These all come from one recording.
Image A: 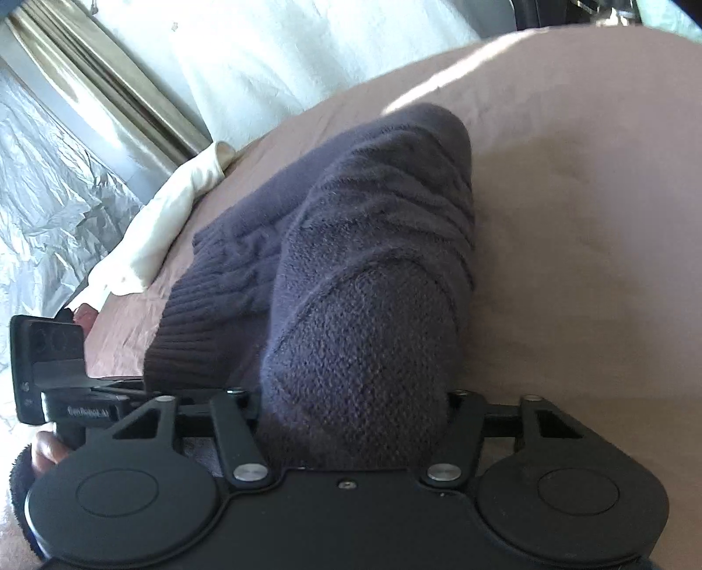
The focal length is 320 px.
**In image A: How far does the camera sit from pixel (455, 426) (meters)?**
About 0.08 m from the camera.

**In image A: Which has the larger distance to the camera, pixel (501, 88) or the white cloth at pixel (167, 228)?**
The white cloth at pixel (167, 228) is the more distant one.

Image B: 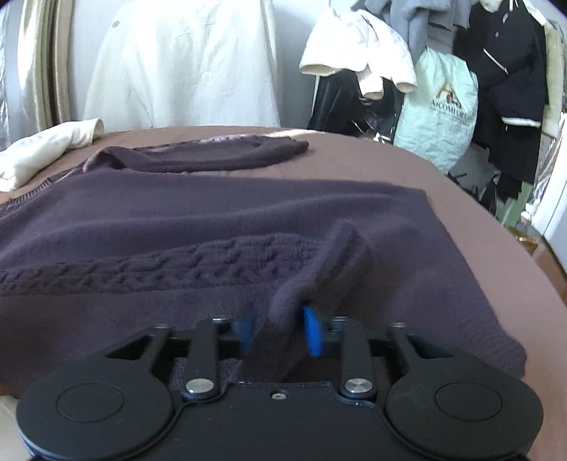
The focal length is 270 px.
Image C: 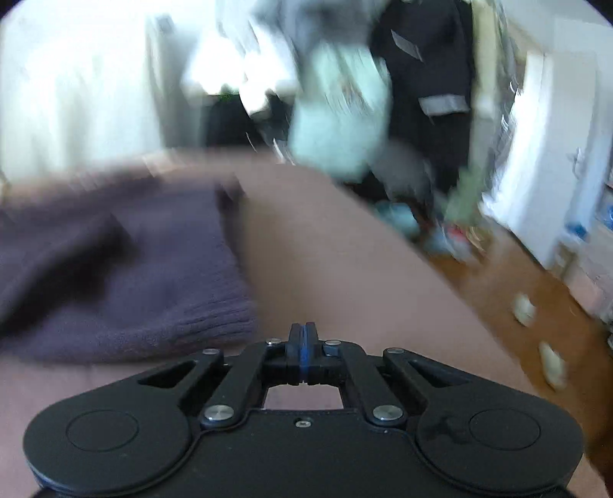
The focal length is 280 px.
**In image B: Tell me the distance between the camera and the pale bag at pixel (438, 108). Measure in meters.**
About 0.84 m.

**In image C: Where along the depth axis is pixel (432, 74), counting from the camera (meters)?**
Its depth is about 0.86 m.

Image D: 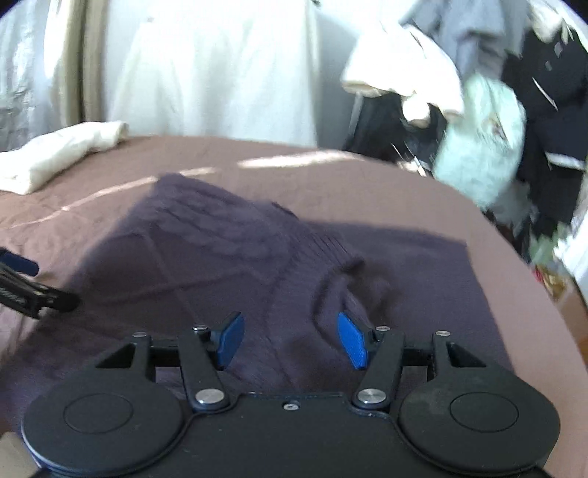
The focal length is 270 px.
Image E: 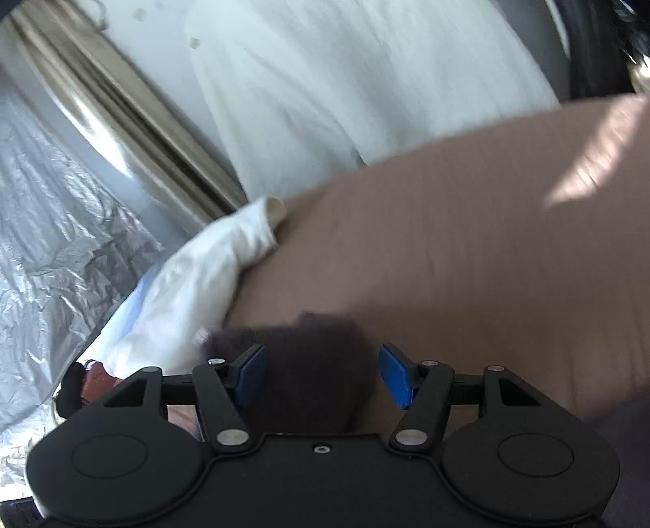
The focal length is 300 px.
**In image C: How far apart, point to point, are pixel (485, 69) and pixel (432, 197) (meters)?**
My estimate is 0.81 m.

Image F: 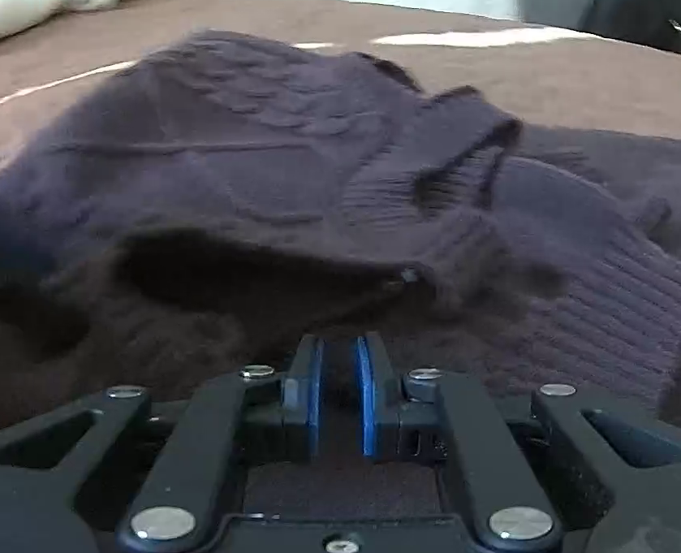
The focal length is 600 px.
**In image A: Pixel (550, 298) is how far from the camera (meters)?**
Somewhere near 0.14 m.

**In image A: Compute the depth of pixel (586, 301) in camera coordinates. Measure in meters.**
Its depth is about 0.13 m.

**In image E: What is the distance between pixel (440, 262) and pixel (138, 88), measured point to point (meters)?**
Close to 1.29 m.

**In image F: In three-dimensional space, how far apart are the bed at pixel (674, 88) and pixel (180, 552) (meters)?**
That's roughly 0.66 m.

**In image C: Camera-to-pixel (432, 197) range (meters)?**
Roughly 1.46 m from the viewpoint.

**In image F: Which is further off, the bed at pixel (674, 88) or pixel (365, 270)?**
I think the bed at pixel (674, 88).

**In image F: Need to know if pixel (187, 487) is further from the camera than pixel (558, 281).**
No.

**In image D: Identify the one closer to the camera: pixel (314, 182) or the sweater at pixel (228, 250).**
Closer: the sweater at pixel (228, 250)

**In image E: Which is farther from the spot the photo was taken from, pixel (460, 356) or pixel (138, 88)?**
The more distant is pixel (138, 88).

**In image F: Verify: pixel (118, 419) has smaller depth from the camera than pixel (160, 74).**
Yes.

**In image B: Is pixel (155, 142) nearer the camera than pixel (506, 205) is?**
Yes.

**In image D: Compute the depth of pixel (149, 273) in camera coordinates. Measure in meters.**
Close to 0.26 m.

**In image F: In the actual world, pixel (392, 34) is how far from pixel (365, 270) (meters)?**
About 0.52 m, straight-line.

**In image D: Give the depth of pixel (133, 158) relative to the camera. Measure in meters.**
Maybe 0.53 m.

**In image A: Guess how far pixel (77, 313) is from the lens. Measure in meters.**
Around 0.70 m.

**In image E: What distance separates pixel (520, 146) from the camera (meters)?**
Somewhere near 0.29 m.

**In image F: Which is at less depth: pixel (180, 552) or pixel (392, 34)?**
Pixel (180, 552) is closer.

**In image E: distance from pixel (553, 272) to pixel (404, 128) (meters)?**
0.51 m or so.

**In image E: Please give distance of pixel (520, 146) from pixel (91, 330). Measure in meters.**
1.12 m or so.

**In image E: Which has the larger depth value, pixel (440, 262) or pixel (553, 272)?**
Pixel (440, 262) is the farther one.

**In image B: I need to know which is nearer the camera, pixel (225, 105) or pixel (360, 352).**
Pixel (360, 352) is nearer.

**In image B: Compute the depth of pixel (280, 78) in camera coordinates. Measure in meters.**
Its depth is about 0.91 m.

